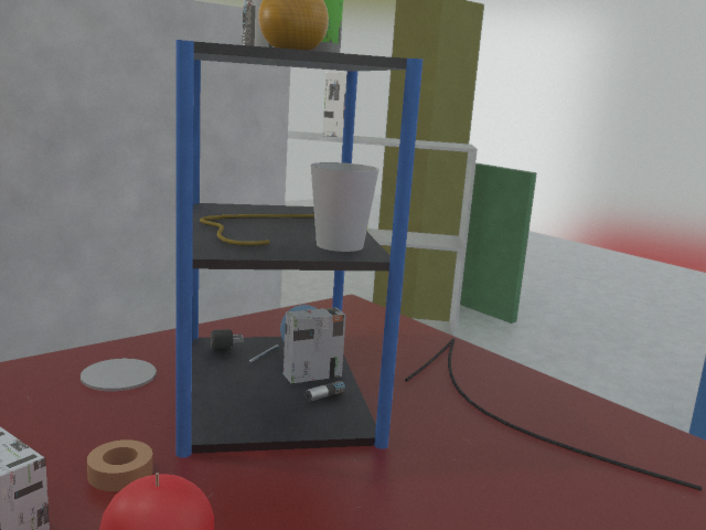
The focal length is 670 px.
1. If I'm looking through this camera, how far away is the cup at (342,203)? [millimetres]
About 686 mm.
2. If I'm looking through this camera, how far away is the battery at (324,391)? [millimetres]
About 804 mm.
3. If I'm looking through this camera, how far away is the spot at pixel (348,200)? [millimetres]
About 685 mm.
